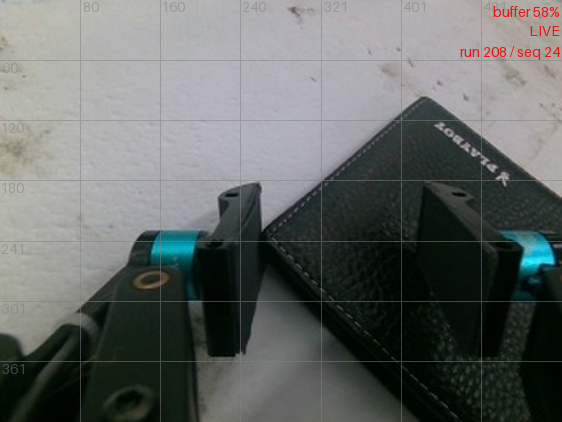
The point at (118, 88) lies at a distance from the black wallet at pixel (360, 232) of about 0.093m.
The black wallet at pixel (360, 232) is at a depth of 0.108m.
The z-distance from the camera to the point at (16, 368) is 0.055m.
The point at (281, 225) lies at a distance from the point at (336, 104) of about 0.064m.
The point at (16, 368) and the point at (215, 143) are 0.087m apart.
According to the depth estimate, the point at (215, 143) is 0.128m from the camera.
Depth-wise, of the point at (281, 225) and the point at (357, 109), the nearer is the point at (281, 225).
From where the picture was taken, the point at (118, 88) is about 0.130m away.
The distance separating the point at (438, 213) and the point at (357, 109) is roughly 0.075m.
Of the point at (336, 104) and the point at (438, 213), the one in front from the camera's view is the point at (438, 213).
